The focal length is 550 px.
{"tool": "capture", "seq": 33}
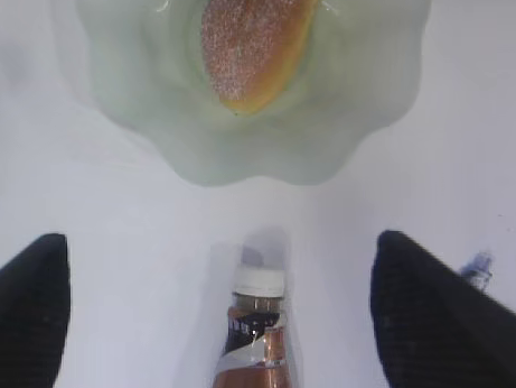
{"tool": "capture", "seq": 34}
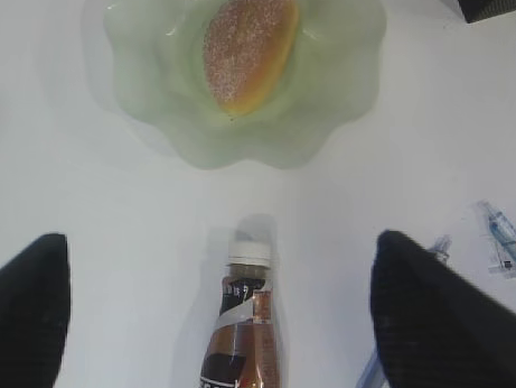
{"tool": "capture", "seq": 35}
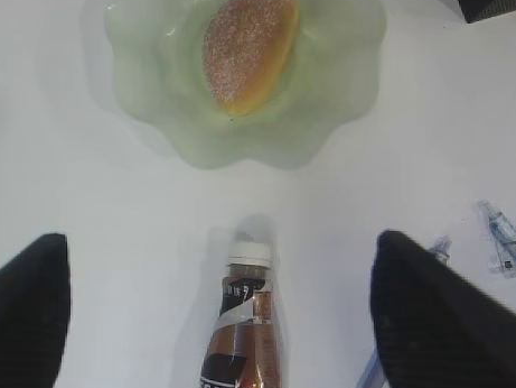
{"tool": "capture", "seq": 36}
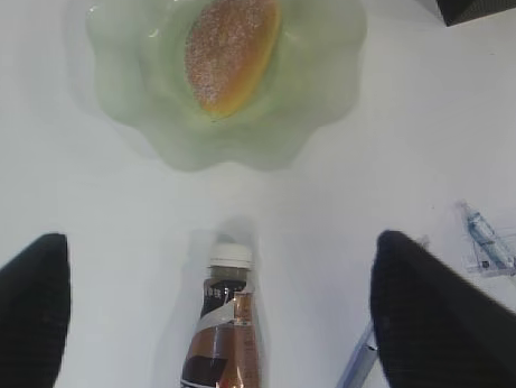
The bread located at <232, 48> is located 30.7 cm from the end effector's fingertips.
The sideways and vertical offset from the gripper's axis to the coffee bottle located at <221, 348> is 0.4 cm right and 20.7 cm down.
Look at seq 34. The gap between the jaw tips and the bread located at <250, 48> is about 30.7 cm.
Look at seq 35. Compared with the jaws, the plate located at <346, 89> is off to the right.
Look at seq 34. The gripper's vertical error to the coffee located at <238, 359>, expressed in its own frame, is 21.1 cm down.
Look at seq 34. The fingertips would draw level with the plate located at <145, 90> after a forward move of 31.9 cm.
